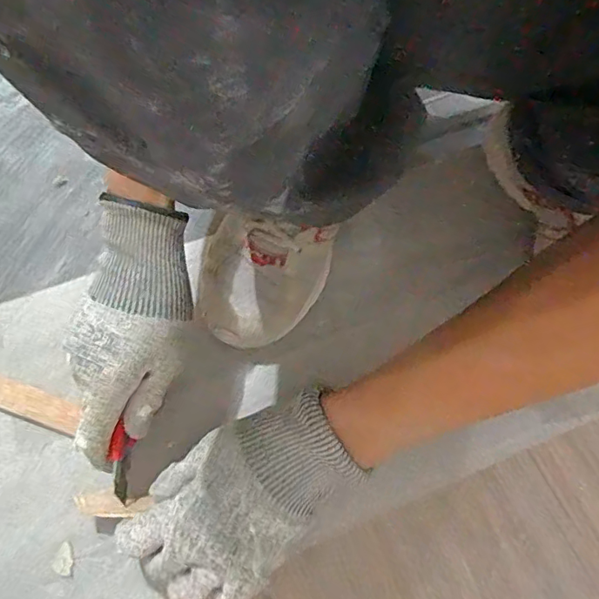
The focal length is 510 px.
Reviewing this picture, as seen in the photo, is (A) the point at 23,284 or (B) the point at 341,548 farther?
(A) the point at 23,284

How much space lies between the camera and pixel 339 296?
48.4cm

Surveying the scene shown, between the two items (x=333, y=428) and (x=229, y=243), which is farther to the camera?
(x=229, y=243)

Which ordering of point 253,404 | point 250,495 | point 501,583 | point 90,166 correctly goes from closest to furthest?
point 250,495
point 501,583
point 253,404
point 90,166

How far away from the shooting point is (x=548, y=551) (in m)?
0.37

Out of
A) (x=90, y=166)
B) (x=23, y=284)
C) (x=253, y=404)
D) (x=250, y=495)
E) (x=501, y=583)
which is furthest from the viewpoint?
(x=90, y=166)

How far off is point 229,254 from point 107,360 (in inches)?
6.02

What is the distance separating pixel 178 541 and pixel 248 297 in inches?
7.75

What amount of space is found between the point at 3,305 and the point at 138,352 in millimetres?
229

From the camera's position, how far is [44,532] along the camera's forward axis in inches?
15.39

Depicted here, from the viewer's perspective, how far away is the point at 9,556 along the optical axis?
0.39 meters

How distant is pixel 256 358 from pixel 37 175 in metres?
0.34

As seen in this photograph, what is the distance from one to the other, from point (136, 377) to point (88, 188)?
0.972 feet

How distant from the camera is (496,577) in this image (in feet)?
1.21

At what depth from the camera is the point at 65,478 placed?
16.00 inches

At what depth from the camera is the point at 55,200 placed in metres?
0.55

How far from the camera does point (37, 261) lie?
1.697 feet

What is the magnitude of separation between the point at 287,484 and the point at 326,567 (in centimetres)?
10.3

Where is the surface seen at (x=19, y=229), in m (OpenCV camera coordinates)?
(-0.294, -0.074, 0.535)

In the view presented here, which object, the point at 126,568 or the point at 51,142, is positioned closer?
the point at 126,568

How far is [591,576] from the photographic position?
0.36 m

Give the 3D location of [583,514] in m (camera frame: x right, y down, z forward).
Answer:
(0.214, 0.162, 0.385)

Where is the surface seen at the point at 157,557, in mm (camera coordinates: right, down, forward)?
(-90, 163, 322)
